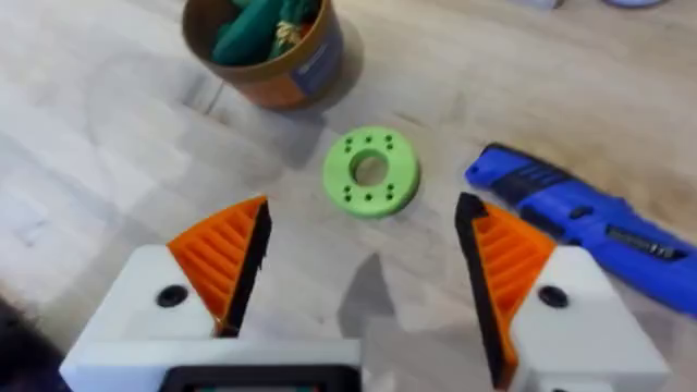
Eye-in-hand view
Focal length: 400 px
depth from camera for the surface at (151,45)
499 millimetres
Depth estimate for the surface at (417,132), please.
386 millimetres
Let me know the depth of the surface at (453,130).
378 millimetres
How far off is the surface at (93,233) from whoever took this picture?
439 millimetres
If you measured from the camera, how much farther would the surface at (44,159) be than the surface at (283,244)?
102 millimetres
